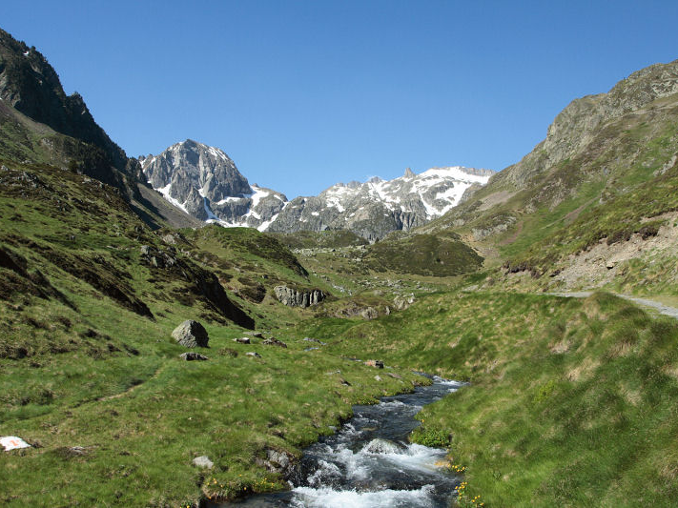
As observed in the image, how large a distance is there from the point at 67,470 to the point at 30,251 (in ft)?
136

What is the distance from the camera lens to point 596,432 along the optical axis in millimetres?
14898

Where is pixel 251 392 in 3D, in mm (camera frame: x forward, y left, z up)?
(31879, 7410, -11720)

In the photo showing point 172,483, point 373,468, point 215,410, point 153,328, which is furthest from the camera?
point 153,328

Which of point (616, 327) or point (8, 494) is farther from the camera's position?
point (616, 327)

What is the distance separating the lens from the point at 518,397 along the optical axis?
21.8 meters

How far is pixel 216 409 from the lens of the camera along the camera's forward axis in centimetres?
2709

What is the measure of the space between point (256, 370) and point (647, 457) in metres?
32.9

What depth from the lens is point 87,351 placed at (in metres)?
30.2

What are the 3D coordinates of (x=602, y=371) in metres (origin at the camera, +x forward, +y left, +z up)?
(17.52, -12.28, -5.49)

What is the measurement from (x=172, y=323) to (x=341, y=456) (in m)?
42.7

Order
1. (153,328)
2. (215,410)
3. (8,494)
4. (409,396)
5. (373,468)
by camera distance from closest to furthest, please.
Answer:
(8,494)
(373,468)
(215,410)
(409,396)
(153,328)

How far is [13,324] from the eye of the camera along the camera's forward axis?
1085 inches

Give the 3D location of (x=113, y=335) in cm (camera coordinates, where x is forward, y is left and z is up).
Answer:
(3715, 2213, -801)

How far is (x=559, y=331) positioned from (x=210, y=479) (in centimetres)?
2242

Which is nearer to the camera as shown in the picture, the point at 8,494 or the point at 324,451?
the point at 8,494

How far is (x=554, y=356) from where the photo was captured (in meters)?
22.6

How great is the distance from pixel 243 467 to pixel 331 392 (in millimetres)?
17083

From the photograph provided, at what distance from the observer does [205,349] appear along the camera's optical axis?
45117 mm

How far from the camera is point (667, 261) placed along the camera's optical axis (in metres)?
42.6

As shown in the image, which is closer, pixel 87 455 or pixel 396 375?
pixel 87 455

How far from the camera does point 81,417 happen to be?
21770mm

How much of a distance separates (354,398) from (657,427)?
26330 mm
